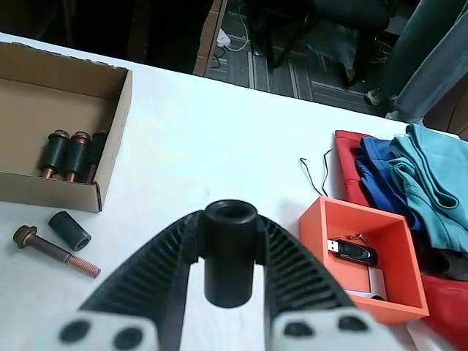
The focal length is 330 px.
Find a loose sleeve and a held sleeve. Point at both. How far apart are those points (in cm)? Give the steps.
Loose sleeve: pixel (71, 231), depth: about 28.3 cm
Held sleeve: pixel (229, 256), depth: about 13.1 cm
Offset in the image plane: about 14.1 cm
Depth offset = 28.3 - 13.1 = 15.2 cm
Distance = sqrt(offset in the image plane^2 + depth offset^2) = sqrt(14.1^2 + 15.2^2) = 20.7 cm
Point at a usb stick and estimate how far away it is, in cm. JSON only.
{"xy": [351, 251], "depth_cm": 34.9}
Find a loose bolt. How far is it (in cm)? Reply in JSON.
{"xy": [55, 251], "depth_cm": 27.4}
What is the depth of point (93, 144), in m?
0.334
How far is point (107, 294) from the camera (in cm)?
9.1
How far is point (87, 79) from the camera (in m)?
0.367
